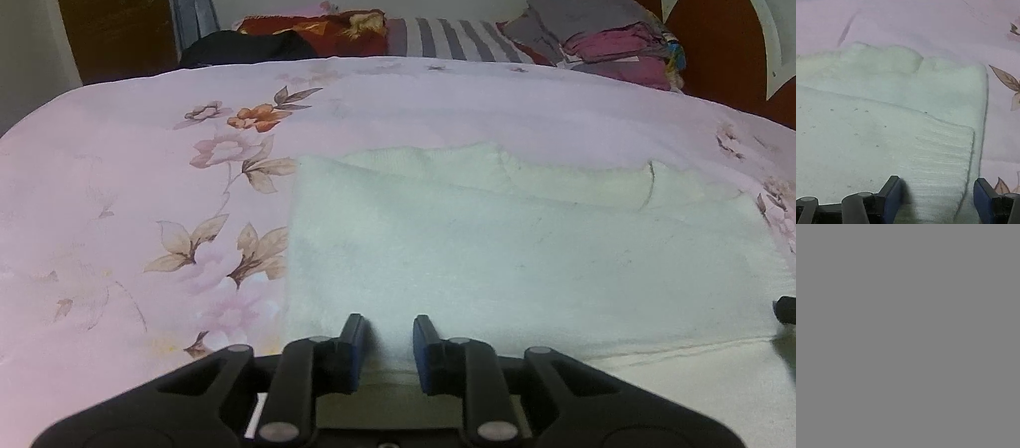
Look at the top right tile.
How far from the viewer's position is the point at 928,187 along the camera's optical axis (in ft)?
0.517

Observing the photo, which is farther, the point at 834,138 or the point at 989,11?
the point at 989,11

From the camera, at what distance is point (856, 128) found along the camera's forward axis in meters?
0.193

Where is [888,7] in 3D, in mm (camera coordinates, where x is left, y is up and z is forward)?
(31, 151, 353)

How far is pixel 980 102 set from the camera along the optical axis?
217 millimetres

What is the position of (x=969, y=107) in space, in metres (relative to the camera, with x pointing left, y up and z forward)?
(-0.051, 0.004, 0.213)

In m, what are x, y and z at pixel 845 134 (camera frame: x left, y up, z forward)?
(0.047, -0.016, 0.189)

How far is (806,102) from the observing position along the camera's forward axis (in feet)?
0.705

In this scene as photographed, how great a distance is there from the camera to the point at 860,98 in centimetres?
21.7

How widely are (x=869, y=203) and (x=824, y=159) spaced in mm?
88

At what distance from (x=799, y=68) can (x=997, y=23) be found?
26.0 cm

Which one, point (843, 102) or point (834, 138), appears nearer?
point (834, 138)

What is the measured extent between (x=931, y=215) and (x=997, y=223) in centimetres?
6.1

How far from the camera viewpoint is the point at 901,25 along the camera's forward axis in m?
0.314

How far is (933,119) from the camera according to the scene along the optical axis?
19.9cm

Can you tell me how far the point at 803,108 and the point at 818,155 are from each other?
54 mm

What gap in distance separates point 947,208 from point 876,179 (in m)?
0.049

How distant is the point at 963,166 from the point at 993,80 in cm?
11.6

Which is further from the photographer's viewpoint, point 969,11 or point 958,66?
point 969,11

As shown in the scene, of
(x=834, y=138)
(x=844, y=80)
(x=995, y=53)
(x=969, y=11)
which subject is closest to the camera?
(x=834, y=138)

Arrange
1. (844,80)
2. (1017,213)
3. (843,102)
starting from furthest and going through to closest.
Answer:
1. (844,80)
2. (843,102)
3. (1017,213)

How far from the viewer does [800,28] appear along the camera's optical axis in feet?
1.028

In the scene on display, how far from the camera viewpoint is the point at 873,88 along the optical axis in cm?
22.8
